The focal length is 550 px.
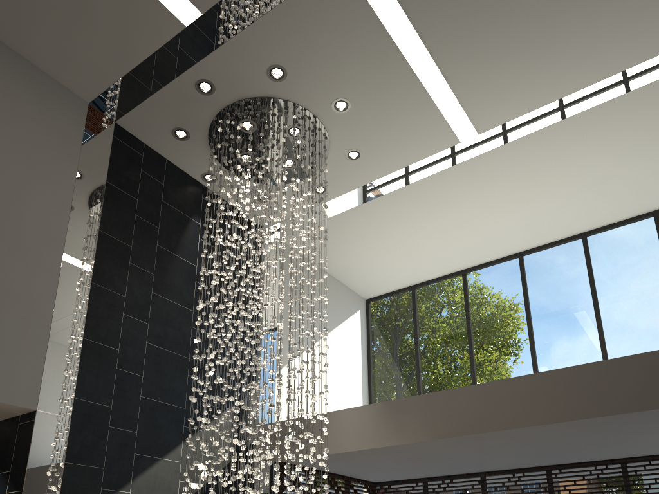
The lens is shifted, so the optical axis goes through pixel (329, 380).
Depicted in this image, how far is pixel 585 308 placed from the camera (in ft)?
24.2

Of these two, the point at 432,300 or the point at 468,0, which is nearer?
the point at 468,0

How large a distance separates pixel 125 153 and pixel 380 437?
13.1 ft

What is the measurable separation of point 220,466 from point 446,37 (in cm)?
464

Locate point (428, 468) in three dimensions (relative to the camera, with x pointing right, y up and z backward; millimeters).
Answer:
(1290, -1155, -7249)

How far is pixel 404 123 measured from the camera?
5737 millimetres

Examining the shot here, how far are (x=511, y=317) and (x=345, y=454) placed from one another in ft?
11.2

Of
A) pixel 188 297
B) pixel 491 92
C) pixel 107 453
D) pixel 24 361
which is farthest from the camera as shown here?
pixel 188 297

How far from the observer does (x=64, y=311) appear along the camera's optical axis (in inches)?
191

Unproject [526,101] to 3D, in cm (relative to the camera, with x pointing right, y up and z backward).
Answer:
(194, 275, -547)

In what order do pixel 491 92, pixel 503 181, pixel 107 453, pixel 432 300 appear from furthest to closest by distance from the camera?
pixel 432 300
pixel 503 181
pixel 491 92
pixel 107 453

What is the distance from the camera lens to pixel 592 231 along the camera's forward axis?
7.57m

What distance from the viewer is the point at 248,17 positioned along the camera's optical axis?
15.2 feet

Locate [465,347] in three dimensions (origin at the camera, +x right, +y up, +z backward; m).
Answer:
(2.02, 0.49, -8.25)

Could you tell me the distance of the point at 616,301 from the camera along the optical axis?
718cm

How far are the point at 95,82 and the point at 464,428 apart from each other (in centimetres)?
483

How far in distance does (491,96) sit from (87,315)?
437cm

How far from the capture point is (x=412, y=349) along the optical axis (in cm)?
876

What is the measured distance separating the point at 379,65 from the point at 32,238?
3438 millimetres

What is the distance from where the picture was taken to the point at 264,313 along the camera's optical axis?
23.5 ft

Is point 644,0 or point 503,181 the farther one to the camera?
point 503,181

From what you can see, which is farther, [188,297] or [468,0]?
[188,297]

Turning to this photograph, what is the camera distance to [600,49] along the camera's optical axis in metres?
4.93
